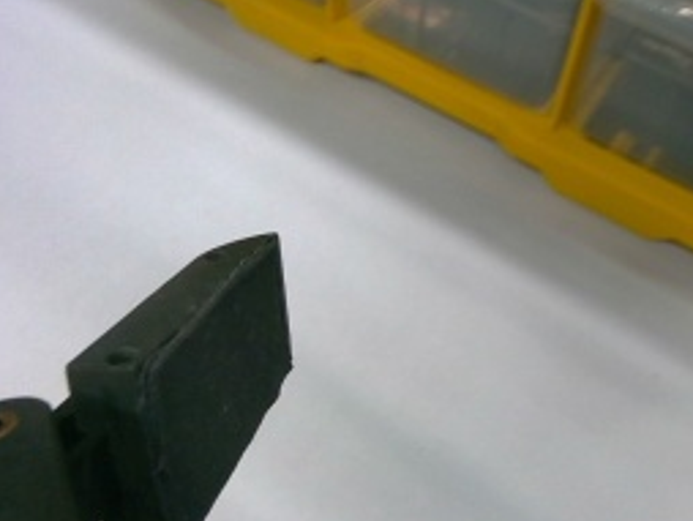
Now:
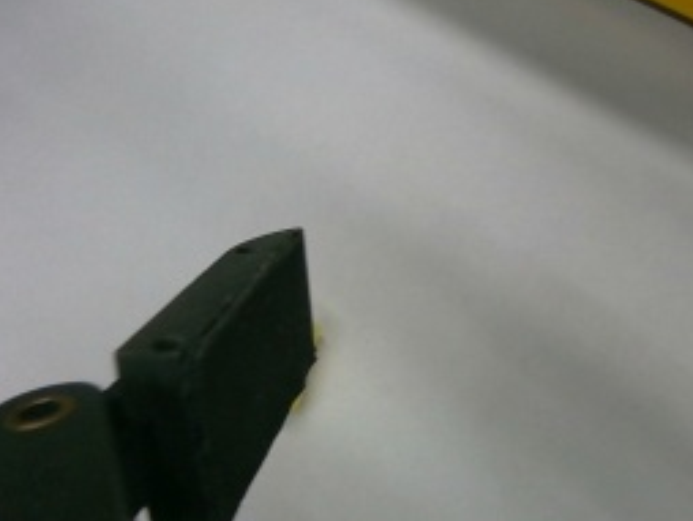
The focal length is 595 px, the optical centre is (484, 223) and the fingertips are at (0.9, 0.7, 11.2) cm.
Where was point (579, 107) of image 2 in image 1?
[398, 206]
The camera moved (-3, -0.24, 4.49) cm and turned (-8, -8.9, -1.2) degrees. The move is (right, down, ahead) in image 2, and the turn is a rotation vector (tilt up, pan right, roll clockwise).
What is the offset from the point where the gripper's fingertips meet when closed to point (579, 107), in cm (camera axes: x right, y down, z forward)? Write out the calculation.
In image 1: (398, 206)
Lens distortion: small
With the camera's turn undone = (398, 206) rotated by (8, 8.9, 1.2) degrees = (492, 122)
Shift in x = 492 - 579 = -87 px
Pixels from centre = 492 - 484 = 8 px
Depth = (focal length * move right - pixels from centre * move ahead) / shift = (595 * (-3) - 8 * 4.49) / (-87) = (-1785 - 35.92) / (-87) = -1820.92 / (-87) = 20.9 cm
Right of the camera = (x - centre x) * depth / focal length = (579 - 484) * 20.9 / 595 = 3.3 cm
Down from the camera = (y - centre y) * depth / focal length = (107 - 223) * 20.9 / 595 = -4.1 cm
Offset = (right, down, depth) - fingertips = (3.3, -4.1, 20.9) - (0.9, 0.7, 11.2) = (2.4, -4.8, 9.7) cm
Between the fingers? no
